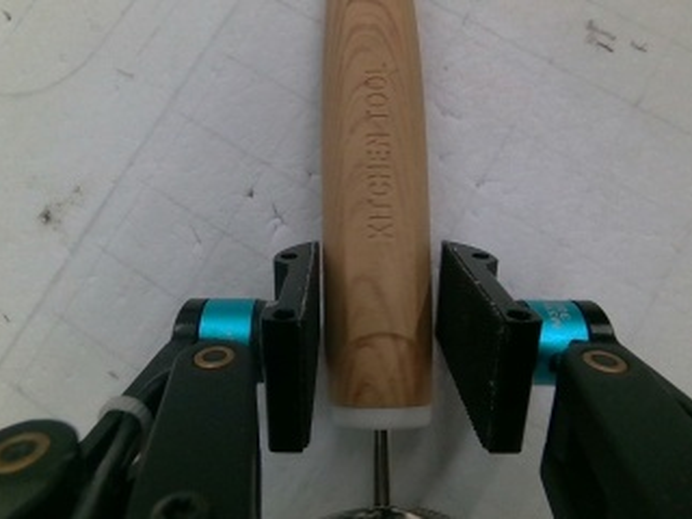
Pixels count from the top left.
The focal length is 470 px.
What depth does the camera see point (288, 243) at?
0.110 meters

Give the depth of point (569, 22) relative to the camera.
0.117 meters

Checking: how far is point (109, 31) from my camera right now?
0.120 meters

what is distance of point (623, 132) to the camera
0.113 meters

